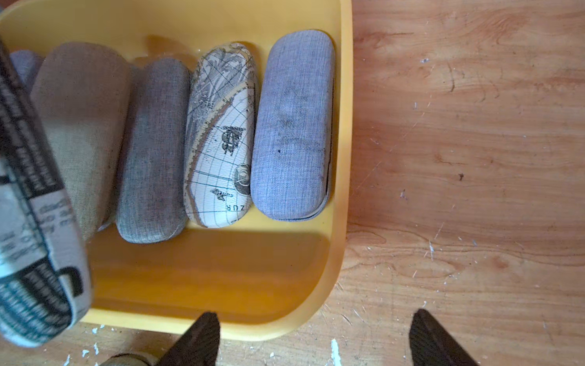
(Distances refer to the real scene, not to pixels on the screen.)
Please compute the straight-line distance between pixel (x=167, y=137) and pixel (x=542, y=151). About 30.1 cm
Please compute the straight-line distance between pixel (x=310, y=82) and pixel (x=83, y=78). About 18.9 cm
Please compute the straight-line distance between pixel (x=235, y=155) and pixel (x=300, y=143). About 5.3 cm
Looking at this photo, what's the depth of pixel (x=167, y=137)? About 23.3 cm
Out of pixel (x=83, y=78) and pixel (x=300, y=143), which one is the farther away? Pixel (x=83, y=78)
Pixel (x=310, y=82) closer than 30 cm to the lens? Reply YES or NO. YES
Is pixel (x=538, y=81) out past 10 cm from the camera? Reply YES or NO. YES
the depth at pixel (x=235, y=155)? About 21.4 cm
